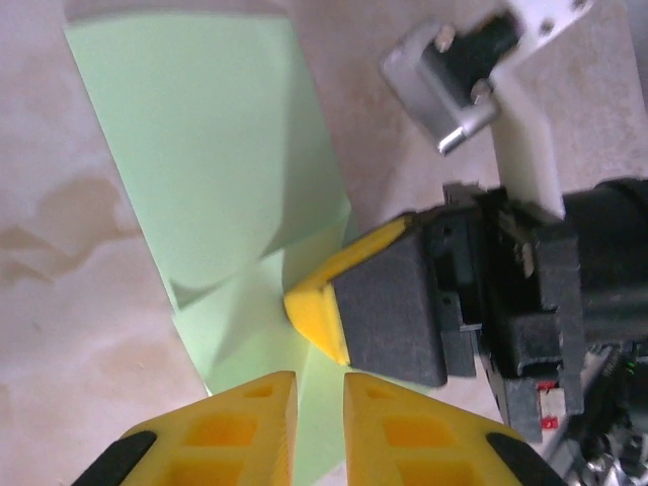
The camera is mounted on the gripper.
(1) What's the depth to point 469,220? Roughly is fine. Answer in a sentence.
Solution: The camera sees point 469,220 at a depth of 13 centimetres.
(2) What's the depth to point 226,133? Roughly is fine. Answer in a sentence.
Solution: The camera sees point 226,133 at a depth of 17 centimetres.
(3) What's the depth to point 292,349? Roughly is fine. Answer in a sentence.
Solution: The camera sees point 292,349 at a depth of 18 centimetres.
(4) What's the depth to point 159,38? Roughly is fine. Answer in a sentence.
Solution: The camera sees point 159,38 at a depth of 15 centimetres.
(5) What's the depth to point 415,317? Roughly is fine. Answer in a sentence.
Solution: The camera sees point 415,317 at a depth of 14 centimetres.
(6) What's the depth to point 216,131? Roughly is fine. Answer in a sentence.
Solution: The camera sees point 216,131 at a depth of 16 centimetres.
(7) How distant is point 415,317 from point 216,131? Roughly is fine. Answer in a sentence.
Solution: The distance from point 216,131 to point 415,317 is 11 centimetres.
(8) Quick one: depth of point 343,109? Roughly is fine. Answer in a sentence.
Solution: From the viewpoint of this photo, point 343,109 is 20 centimetres away.
